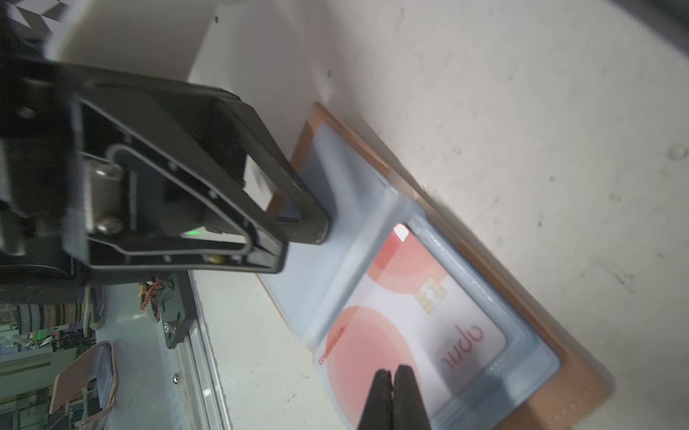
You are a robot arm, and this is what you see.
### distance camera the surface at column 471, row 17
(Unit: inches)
Around 4.2 in.

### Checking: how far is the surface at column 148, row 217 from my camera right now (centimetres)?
13.5 cm.

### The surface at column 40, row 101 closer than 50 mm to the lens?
nope

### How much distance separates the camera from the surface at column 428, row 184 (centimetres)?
Close to 11.7 cm.

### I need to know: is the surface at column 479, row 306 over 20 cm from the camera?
nope

